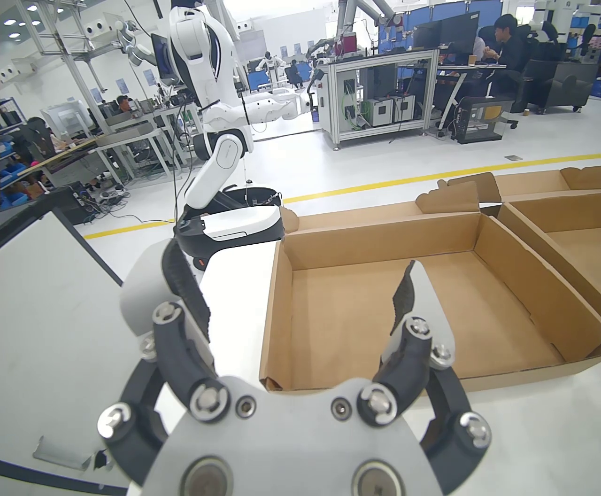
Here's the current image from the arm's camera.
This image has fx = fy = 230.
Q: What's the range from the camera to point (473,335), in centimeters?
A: 25 cm
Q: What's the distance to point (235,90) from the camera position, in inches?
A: 40 in
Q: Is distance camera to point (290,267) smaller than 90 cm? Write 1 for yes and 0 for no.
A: 1
